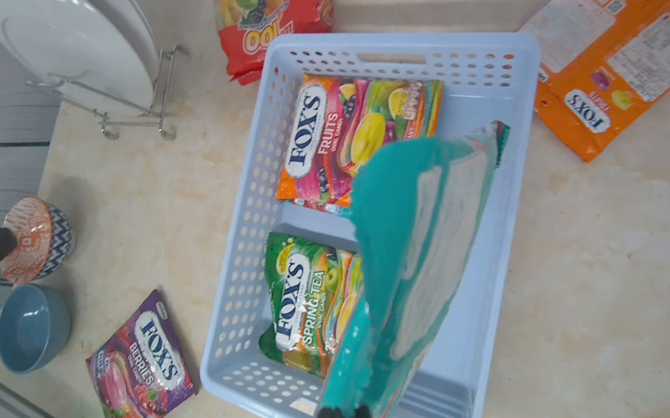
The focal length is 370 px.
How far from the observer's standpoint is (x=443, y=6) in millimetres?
397

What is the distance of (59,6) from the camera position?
1.260ft

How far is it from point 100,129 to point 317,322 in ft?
1.518

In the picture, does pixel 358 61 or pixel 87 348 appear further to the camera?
pixel 87 348

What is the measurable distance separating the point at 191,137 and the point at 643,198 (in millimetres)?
513

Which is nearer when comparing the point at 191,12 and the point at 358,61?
the point at 358,61

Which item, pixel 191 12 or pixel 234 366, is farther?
pixel 191 12

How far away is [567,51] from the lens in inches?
13.07

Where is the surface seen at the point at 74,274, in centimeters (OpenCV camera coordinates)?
(-39.3, 9.2, 56.6)

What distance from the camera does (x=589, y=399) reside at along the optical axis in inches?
12.26

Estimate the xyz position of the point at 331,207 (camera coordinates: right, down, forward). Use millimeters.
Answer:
(-4, -1, 390)

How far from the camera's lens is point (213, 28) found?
0.520 m

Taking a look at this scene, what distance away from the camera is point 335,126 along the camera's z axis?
37.7cm

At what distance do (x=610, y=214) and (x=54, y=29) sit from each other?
59.1cm

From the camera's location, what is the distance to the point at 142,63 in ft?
1.410

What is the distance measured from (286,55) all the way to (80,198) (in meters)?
0.421

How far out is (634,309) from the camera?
30.6cm
